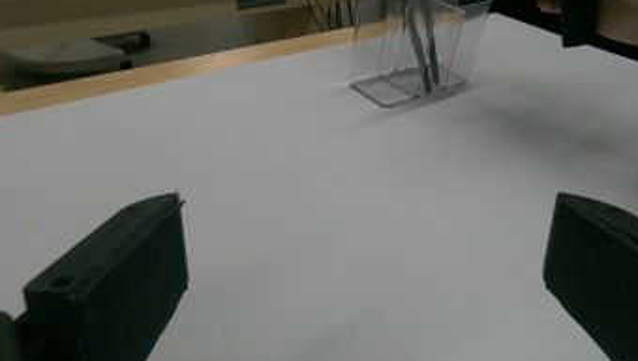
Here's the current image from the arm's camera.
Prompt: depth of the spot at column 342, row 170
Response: 31.0 centimetres.

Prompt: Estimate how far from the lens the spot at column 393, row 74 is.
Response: 37.0 centimetres.

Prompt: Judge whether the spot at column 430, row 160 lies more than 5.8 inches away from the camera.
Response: Yep.

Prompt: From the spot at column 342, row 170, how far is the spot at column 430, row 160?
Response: 7.3 centimetres.

